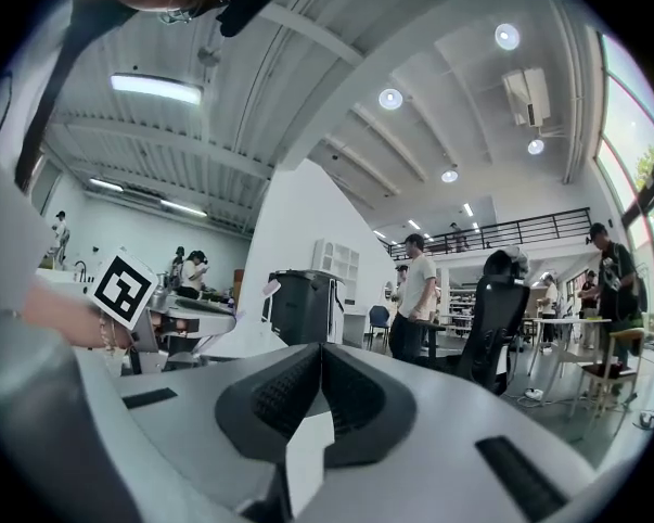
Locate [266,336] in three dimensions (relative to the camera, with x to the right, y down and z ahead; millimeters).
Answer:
(-411, 514, 1017)

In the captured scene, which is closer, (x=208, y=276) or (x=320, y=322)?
(x=320, y=322)

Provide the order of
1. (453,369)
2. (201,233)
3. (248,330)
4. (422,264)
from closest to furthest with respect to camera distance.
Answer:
(453,369) → (248,330) → (422,264) → (201,233)

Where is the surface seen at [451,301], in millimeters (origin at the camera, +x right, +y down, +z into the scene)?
(4341, 1387, 4841)

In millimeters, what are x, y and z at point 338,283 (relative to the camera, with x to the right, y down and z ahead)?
(126, 235, 1710)

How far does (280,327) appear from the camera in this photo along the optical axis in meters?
1.459

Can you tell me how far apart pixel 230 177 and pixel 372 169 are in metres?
5.047

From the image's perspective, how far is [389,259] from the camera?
4465 mm

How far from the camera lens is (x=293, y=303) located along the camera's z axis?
146.1 centimetres

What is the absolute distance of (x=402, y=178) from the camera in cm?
597.7

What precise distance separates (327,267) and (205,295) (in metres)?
2.048

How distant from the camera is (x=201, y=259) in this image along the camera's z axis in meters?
2.224

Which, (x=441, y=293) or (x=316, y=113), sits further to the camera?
(x=441, y=293)

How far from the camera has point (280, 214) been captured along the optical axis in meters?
1.778

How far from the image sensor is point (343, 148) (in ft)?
15.555

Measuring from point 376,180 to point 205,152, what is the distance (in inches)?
237.93

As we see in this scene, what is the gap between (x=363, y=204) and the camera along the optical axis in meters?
7.496

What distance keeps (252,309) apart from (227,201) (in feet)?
9.584

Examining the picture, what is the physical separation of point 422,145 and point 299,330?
653.8 centimetres

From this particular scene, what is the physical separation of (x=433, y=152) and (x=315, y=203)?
16.631 ft

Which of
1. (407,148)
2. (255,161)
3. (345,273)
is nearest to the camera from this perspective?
(255,161)

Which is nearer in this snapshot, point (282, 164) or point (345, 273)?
point (282, 164)

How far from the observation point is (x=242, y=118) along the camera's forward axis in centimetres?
137.8
